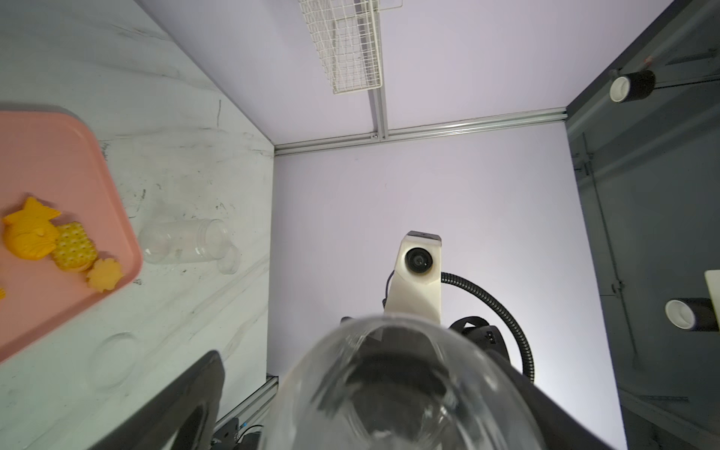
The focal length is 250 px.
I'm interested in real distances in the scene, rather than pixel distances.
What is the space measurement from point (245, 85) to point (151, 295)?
49.7 centimetres

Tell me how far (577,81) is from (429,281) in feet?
2.66

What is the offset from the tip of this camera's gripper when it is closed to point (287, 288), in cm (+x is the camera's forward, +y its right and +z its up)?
(75.8, -22.5, -15.9)

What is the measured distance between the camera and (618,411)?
1.979ft

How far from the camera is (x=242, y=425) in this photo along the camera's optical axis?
0.63 m

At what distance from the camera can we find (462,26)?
0.51 metres

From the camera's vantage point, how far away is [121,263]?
371mm

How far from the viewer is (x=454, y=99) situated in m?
0.72

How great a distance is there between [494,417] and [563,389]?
2.737 ft

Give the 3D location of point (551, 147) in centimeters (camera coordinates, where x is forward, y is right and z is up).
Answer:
(77.2, 60.4, 21.4)

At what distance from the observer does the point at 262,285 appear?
0.76 metres

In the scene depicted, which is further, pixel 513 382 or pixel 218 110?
pixel 218 110

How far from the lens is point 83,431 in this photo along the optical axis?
319mm

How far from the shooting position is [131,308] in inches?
15.24

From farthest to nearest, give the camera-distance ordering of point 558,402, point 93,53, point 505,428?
1. point 558,402
2. point 93,53
3. point 505,428

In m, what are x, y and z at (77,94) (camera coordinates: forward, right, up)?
(0.333, -0.367, 0.158)

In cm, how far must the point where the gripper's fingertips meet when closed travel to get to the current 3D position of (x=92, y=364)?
43.8

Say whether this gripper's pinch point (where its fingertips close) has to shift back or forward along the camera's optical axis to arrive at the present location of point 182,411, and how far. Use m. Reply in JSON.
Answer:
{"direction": "back", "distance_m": 0.024}

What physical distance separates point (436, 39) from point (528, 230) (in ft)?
1.82

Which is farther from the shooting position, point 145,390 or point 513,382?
point 145,390

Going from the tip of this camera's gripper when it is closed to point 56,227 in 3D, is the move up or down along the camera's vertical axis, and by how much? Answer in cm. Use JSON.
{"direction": "up", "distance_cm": 4.5}

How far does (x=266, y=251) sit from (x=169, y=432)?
2.525ft

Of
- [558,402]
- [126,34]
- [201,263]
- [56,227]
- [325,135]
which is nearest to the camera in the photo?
[56,227]

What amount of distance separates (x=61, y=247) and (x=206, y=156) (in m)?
0.32

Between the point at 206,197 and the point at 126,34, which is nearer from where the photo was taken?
the point at 126,34

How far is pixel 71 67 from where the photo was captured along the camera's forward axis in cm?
32.8

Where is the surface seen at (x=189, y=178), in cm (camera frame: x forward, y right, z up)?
(51.2, -33.5, 8.2)
